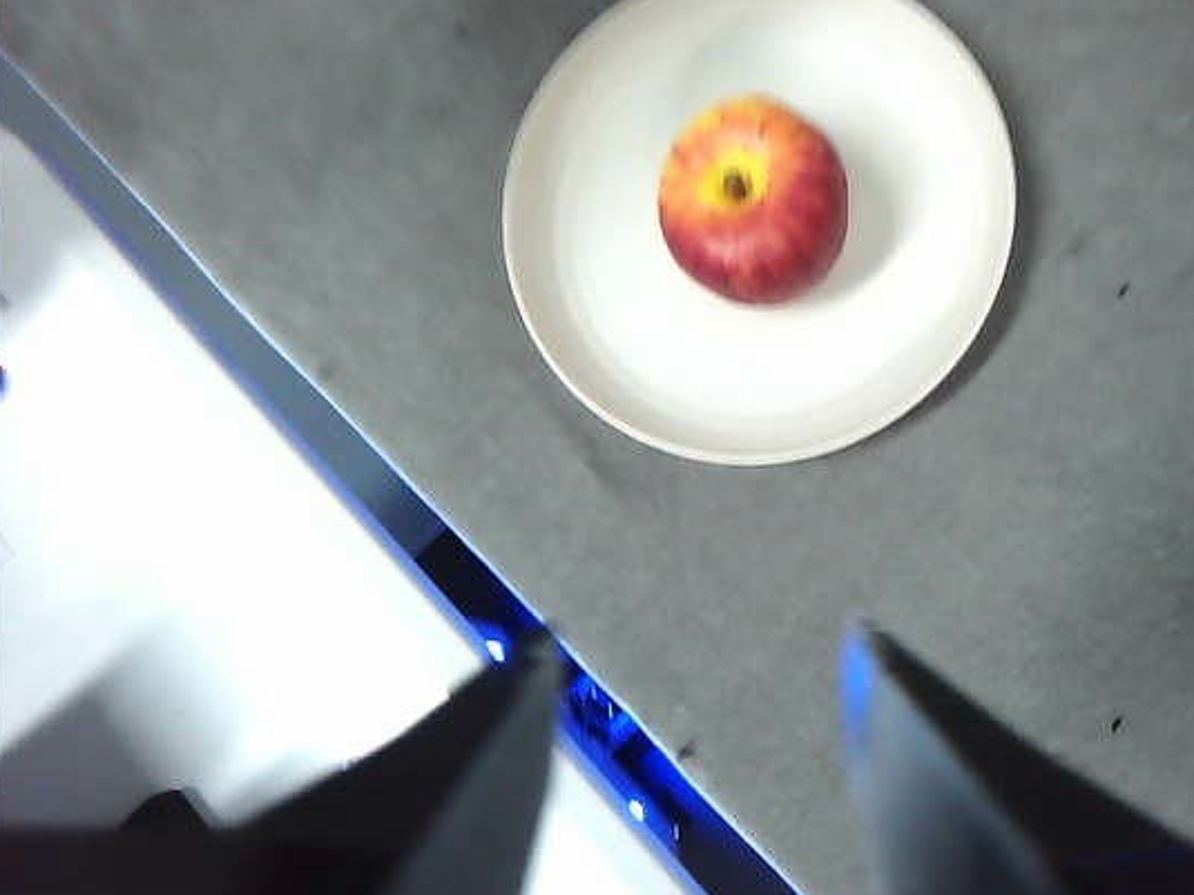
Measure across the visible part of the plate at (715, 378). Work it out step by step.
Physical span ≈ 20.2 cm
Opposite edges: (503, 210), (1014, 210)
Apparent span = 1014 - 503 = 511 px
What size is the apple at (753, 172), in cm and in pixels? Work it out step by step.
Physical span ≈ 7.3 cm
Opposite edges: (753, 97), (753, 302)
Apparent span = 302 - 97 = 205 px
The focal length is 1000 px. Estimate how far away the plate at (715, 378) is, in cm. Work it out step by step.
Depth = focal length * physical span / apparent span = 1000 * 20.2 / 511 = 39.5 cm
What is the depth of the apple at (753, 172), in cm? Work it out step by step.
Depth = focal length * physical span / apparent span = 1000 * 7.3 / 205 = 35.6 cm
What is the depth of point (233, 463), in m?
0.426
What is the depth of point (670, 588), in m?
0.402
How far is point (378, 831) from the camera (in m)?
0.078
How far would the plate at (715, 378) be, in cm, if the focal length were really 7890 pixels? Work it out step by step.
Depth = focal length * physical span / apparent span = 7890 * 20.2 / 511 = 311.9 cm
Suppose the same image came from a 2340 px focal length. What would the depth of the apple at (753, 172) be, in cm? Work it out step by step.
Depth = focal length * physical span / apparent span = 2340 * 7.3 / 205 = 83.3 cm
